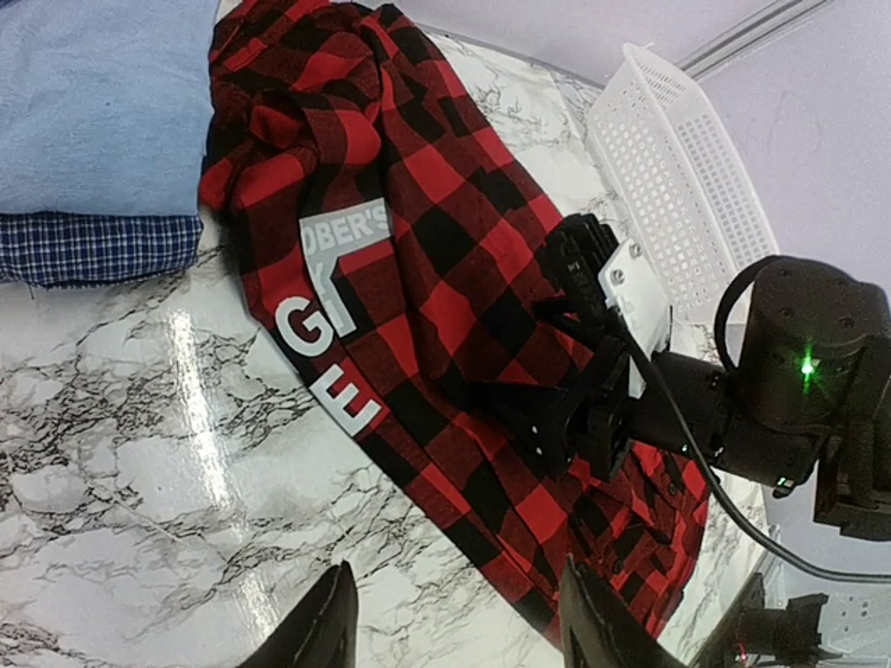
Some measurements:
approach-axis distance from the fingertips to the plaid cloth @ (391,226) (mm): 235
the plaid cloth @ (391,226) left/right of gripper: left
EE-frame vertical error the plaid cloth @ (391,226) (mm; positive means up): 33
